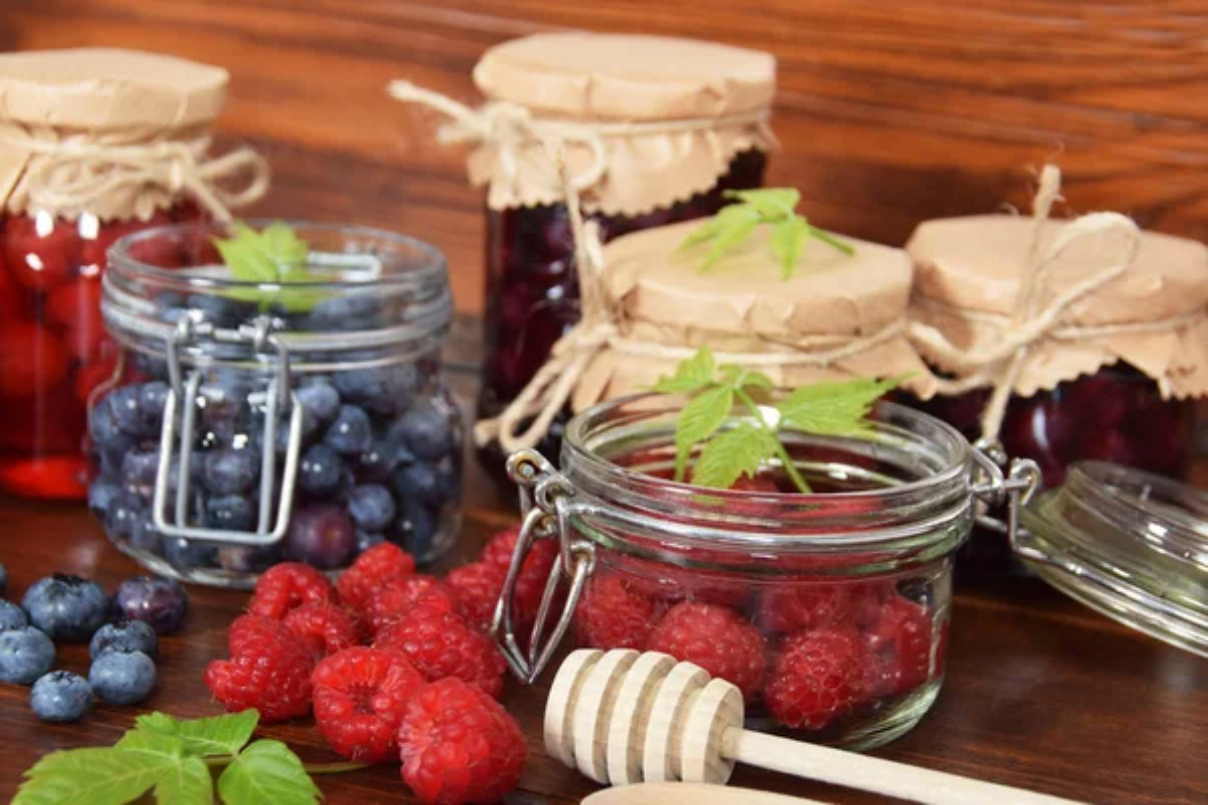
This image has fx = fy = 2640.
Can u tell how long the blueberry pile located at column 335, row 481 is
Measured along its longest side, the blueberry pile located at column 335, row 481 is about 8.7 centimeters.

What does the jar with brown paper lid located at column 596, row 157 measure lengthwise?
Lengthwise, the jar with brown paper lid located at column 596, row 157 comes in at around 11.0 centimeters.

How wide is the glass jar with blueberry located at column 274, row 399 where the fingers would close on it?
The glass jar with blueberry located at column 274, row 399 is approximately 8.6 centimeters in width.

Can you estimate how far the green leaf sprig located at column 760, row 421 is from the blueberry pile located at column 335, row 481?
The distance from the blueberry pile located at column 335, row 481 to the green leaf sprig located at column 760, row 421 is 10.6 centimeters.

